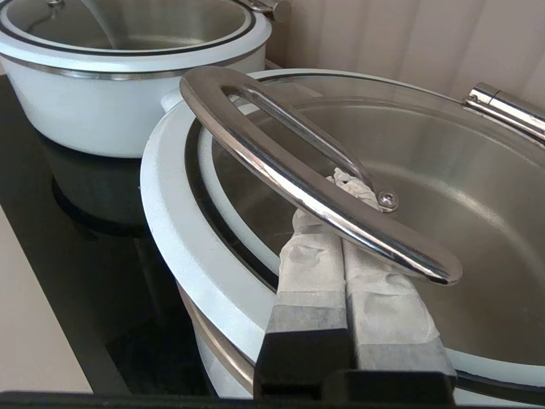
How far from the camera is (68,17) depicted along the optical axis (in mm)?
521

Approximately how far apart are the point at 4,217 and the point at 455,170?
0.44 metres

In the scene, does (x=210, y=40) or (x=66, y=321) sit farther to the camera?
(x=210, y=40)

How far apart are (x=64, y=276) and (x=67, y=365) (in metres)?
0.08

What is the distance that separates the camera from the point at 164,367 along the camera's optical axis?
0.28 m

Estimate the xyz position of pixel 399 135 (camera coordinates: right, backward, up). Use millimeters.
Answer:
(122, -339, 66)

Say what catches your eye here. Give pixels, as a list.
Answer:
- lid (169,198)
- handle (311,198)

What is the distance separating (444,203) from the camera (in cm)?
32.6

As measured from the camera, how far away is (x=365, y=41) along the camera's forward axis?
500 mm

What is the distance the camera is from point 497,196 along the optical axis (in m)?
0.30

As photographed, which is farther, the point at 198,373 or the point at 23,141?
the point at 23,141

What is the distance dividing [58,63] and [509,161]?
1.400ft

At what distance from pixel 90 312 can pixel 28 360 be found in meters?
0.05

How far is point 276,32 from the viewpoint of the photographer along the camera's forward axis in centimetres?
63.2

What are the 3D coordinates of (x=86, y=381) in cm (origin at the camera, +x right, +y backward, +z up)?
(-12.9, -26.7, -12.4)

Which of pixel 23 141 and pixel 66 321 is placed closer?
pixel 66 321

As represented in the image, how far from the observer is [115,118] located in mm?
413

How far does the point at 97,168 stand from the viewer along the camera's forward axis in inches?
17.54
